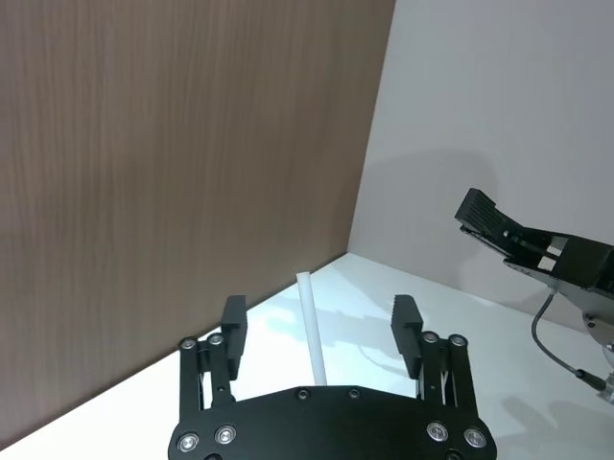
> How far back from the lens is the point at (107,336)?
A. 35.5 cm
B. 58.5 cm
A. 35.5 cm
> Work out how far the point at (413,94) is from the camera's viewpoint.
A. 121.4 cm
B. 212.9 cm
C. 69.2 cm
D. 39.4 cm
C. 69.2 cm
> Work out how far the point at (144,334) is from the camera's viewpoint.
A. 39.4 cm
B. 23.5 cm
A. 39.4 cm
> If I'm looking through this camera, how far away is the point at (139,306)?
A. 9.7 cm
B. 37.7 cm
C. 4.9 cm
D. 19.1 cm
B. 37.7 cm
> What's the as-the-crow-flies distance from the point at (107,336) to the point at (411,324)?
A. 46.5 cm
B. 70.4 cm
C. 30.6 cm
C. 30.6 cm
> How far is the point at (204,332) from where the picture was taken?
A. 48.2 cm
B. 32.7 cm
A. 48.2 cm
